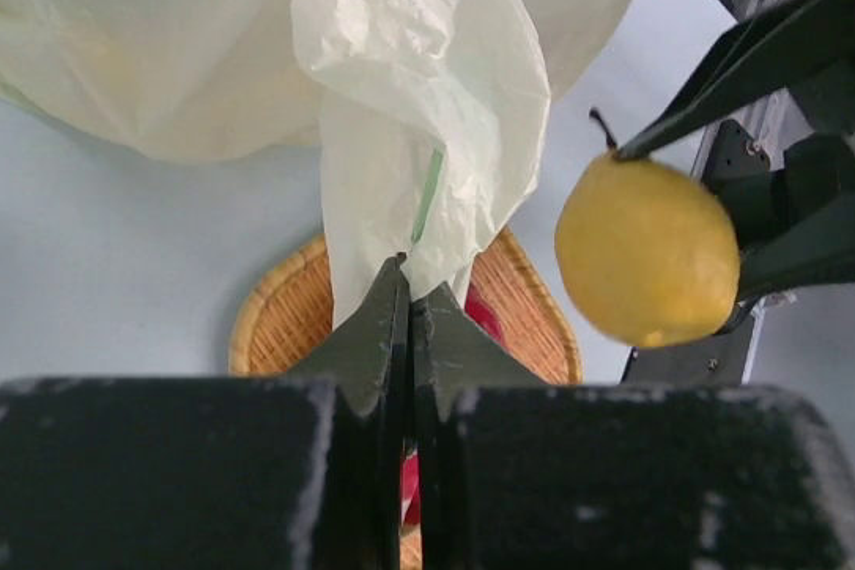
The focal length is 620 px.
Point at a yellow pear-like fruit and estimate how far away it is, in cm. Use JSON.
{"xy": [649, 262], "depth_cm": 23.5}
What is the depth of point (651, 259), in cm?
23.4
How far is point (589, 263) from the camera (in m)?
0.253
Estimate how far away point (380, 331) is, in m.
0.099
